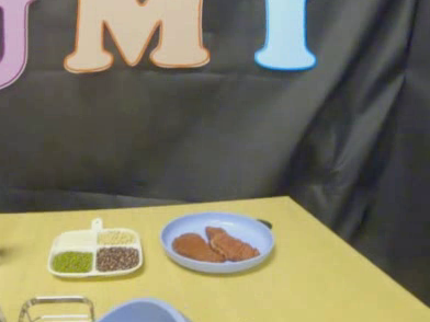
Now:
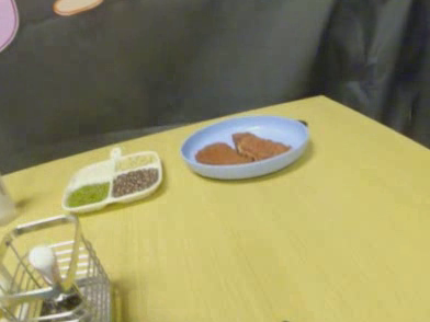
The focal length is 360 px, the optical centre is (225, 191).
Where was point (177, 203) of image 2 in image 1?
[152, 285]
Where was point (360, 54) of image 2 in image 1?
[329, 160]
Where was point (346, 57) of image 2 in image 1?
[315, 161]
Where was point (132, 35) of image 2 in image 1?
[128, 106]
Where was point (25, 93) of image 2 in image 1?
[15, 138]
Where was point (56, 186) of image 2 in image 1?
[38, 242]
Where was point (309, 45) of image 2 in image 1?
[286, 147]
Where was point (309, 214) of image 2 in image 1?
[265, 313]
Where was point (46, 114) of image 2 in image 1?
[30, 163]
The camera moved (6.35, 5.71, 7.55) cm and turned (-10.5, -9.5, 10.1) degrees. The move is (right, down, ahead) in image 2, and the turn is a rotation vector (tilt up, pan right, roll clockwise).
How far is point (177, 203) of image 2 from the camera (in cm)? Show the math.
In image 1: (152, 285)
Lens distortion: too large to triangulate
Estimated depth ≈ 47.1 cm
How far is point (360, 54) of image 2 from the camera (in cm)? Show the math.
In image 1: (329, 160)
Lens distortion: too large to triangulate
Estimated depth ≈ 79.3 cm
